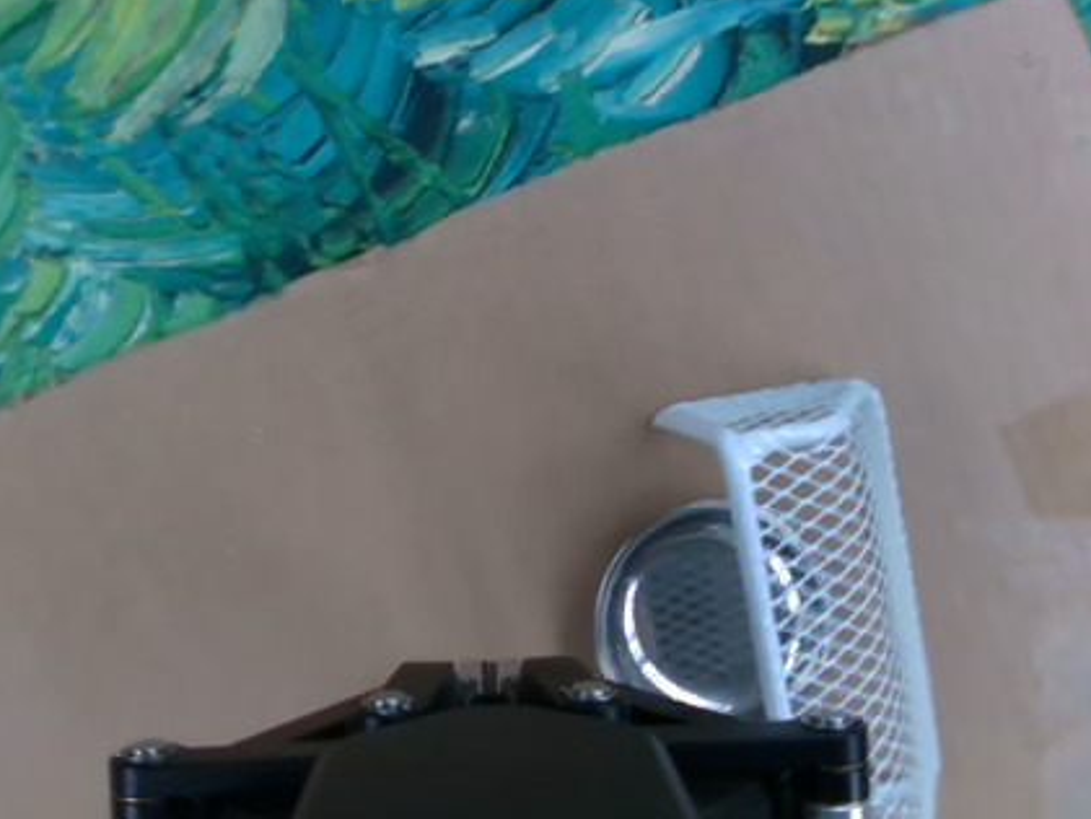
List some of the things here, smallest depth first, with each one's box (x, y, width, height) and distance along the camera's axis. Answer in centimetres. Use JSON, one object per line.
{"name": "round silver metal bowl", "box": [596, 503, 220, 215], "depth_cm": 30.7}
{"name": "white metal mesh basket", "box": [656, 381, 285, 438], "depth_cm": 30.7}

